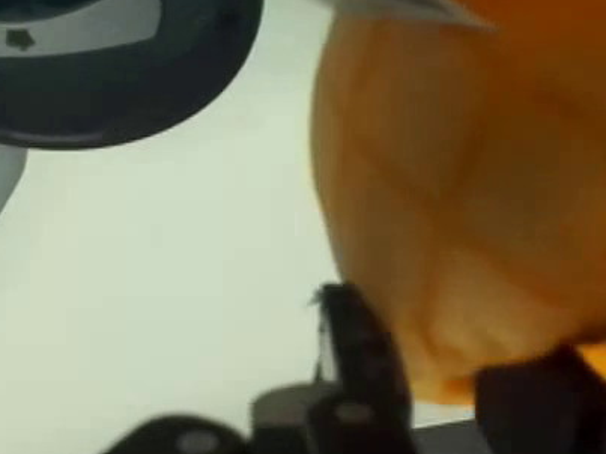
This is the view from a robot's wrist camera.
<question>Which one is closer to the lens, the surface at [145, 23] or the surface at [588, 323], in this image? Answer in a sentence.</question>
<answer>The surface at [588, 323] is nearer the lens.</answer>
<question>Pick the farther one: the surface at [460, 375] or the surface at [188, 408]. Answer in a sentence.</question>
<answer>It's the surface at [188, 408].</answer>
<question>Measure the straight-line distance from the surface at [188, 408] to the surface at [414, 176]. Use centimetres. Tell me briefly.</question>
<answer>About 34.5 cm apart.</answer>
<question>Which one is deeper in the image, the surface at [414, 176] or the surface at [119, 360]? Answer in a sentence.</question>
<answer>The surface at [119, 360] is the farther one.</answer>
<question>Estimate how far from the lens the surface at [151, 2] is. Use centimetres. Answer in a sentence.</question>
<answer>The surface at [151, 2] sits about 26.1 cm away.</answer>
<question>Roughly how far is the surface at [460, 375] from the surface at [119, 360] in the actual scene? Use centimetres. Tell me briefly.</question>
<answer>About 30.9 cm.</answer>
